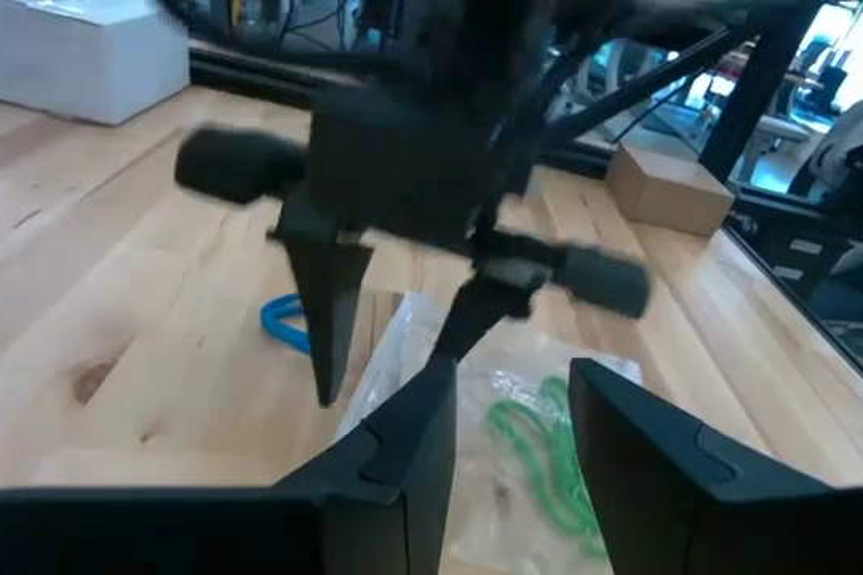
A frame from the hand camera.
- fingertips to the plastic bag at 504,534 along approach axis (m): 0.07
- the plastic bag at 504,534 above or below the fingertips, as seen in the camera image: below
